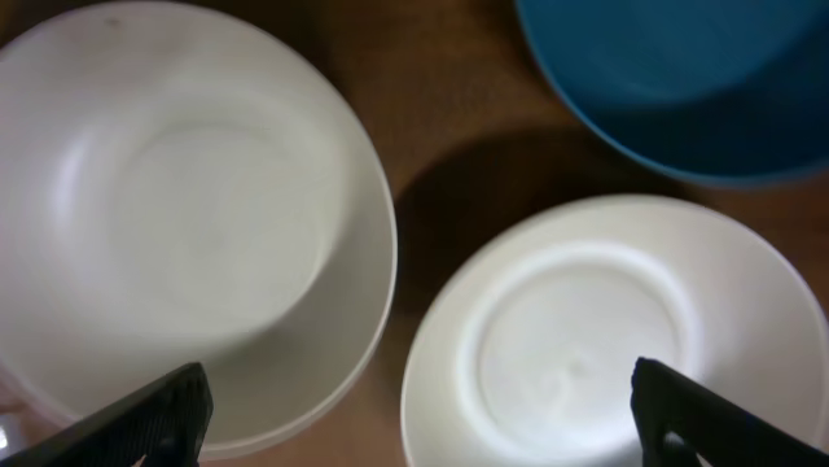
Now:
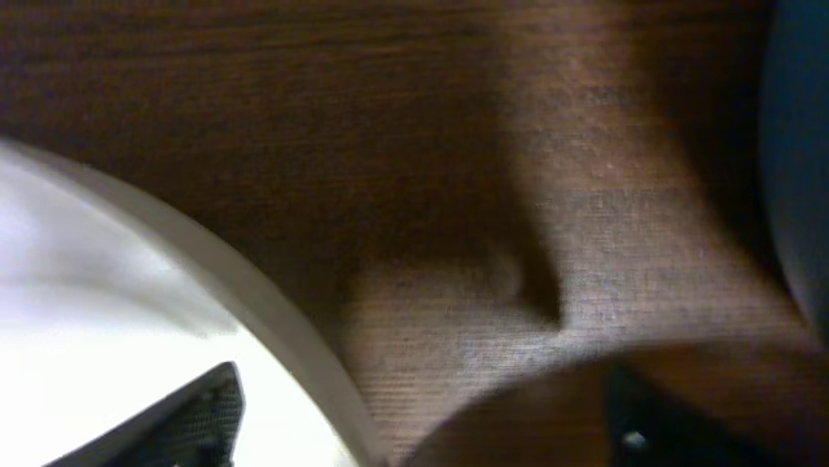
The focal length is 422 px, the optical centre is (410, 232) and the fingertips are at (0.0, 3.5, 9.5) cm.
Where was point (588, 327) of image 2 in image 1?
[468, 127]
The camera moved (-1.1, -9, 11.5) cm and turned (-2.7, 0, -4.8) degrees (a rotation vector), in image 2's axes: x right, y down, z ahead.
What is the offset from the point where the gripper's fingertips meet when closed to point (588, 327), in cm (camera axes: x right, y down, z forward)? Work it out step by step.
Match in image 1: (468, 127)
Lens distortion: small
Without the rotation = (468, 127) rotated by (2.7, 0, 4.8) degrees = (478, 111)
Parallax in y = 111 - 327 = -216 px
Pixels from centre = 111 - 232 = -121 px
Depth = (focal length * move down - pixels from centre * move ahead) / parallax = (422 * (-9) - (-121) * 11.5) / (-216) = (-3798 - (-1391.5)) / (-216) = -2406.5 / (-216) = 11.1 cm
Right of the camera = (x - centre x) * depth / focal length = (588 - 410) * 11.1 / 422 = 4.7 cm
Down from the camera = (y - centre y) * depth / focal length = (327 - 232) * 11.1 / 422 = 2.5 cm
From the fingertips = (right, down, depth) - fingertips = (4.7, 2.5, 11.1) - (0.0, 3.5, 9.5) = (4.7, -1.0, 1.6) cm
Between the fingers? no
